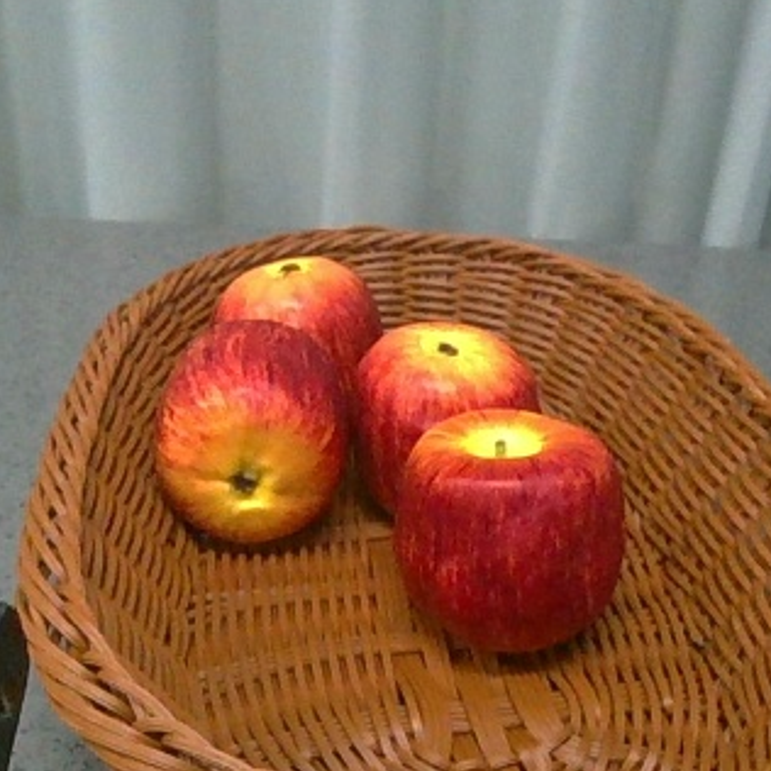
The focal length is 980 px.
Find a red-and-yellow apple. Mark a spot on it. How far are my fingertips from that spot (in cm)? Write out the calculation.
Where the fingertips would meet: at (416, 619), depth: about 10.2 cm
Red-and-yellow apple: at (508, 540), depth: about 26.0 cm
Ahead = object depth - fingertip depth = 26.0 - 10.2 = 15.8 cm
Right of the fingertips: about 3.8 cm
Down from the fingertips: about 1.2 cm
Distance = sqrt(ahead^2 + right^2 + down^2) = sqrt(15.8^2 + 3.8^2 + 1.2^2) = 16.3 cm
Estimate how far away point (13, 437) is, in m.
0.41
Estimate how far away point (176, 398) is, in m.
0.31
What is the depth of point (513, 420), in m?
0.28
